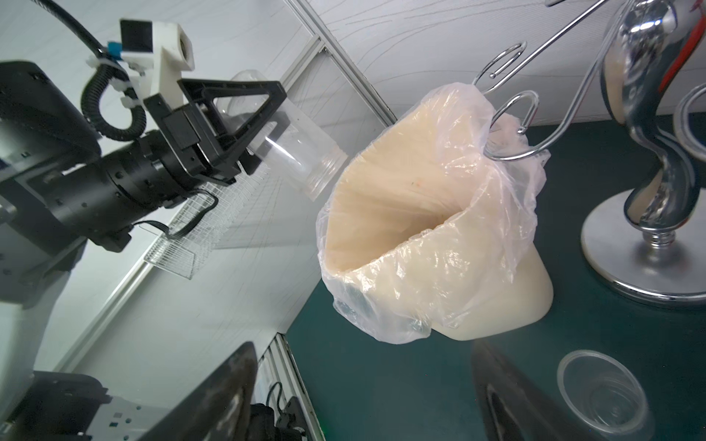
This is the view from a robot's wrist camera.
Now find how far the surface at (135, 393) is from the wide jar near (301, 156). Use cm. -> 74.4 centimetres
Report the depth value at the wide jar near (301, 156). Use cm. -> 25.6 centimetres
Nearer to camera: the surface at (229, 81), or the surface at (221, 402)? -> the surface at (221, 402)
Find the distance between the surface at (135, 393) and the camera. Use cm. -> 59.2 centimetres
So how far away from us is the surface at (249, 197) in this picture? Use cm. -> 64.7 centimetres
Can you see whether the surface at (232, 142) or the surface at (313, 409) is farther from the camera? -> the surface at (313, 409)
